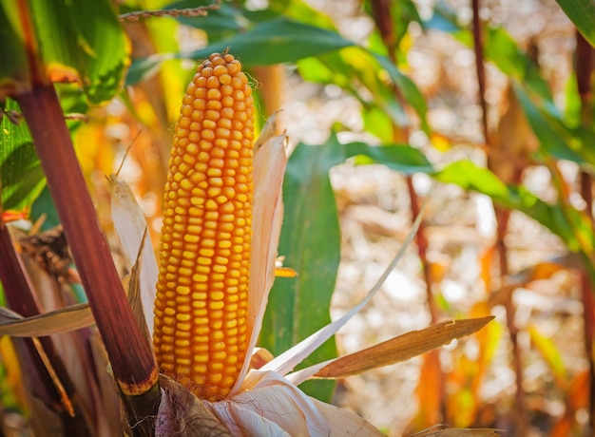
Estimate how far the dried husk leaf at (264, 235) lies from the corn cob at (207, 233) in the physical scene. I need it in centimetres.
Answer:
5
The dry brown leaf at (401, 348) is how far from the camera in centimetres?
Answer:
53
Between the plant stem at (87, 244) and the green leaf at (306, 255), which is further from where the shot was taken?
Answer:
green leaf
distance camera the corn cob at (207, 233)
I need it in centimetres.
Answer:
51
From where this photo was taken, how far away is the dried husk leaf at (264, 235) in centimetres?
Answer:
56
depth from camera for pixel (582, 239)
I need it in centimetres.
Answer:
80
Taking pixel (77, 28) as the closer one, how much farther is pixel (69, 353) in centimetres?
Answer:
15
